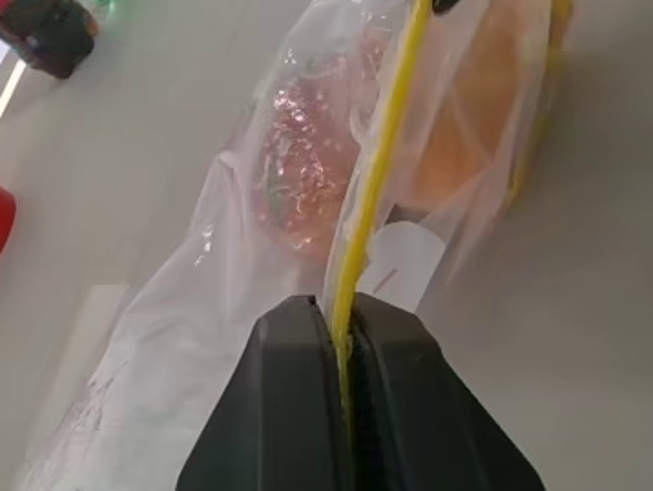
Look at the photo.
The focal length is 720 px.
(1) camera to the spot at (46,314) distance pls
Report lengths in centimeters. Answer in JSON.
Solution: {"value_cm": 36.4}
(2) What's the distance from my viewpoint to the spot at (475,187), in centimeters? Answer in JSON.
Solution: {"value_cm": 19.3}
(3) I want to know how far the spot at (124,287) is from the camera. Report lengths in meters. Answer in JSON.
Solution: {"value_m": 0.322}
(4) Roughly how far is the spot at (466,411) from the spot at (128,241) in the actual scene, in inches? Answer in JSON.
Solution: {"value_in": 11.7}
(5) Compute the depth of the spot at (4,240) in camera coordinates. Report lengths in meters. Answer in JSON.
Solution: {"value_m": 0.439}
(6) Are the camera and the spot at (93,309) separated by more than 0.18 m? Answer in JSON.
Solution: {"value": true}
